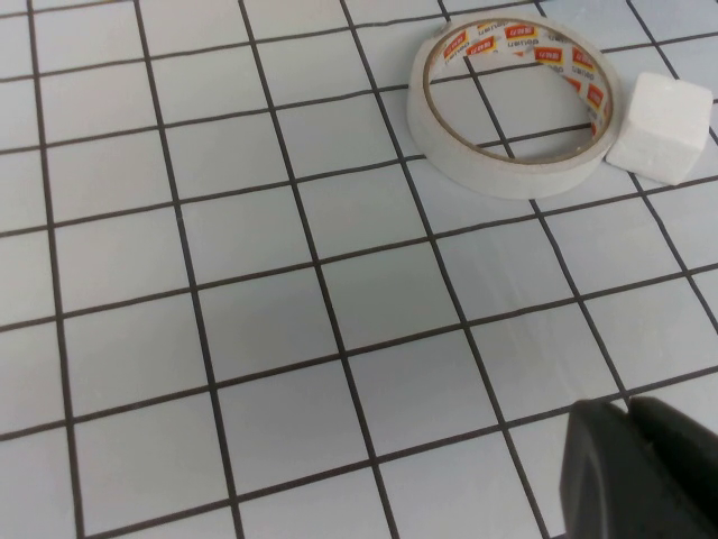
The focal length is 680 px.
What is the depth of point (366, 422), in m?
0.263
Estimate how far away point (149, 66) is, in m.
0.346
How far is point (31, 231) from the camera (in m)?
0.292
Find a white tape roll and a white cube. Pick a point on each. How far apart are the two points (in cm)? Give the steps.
White tape roll: at (511, 107), depth ≈ 35.5 cm
White cube: at (661, 109), depth ≈ 32.6 cm
Gap in the image plane ≈ 6.5 cm
Depth gap = 35.5 - 32.6 = 2.9 cm
Distance = √(gap in the image plane² + depth gap²) = √(6.5² + 2.9²) = 7.1 cm
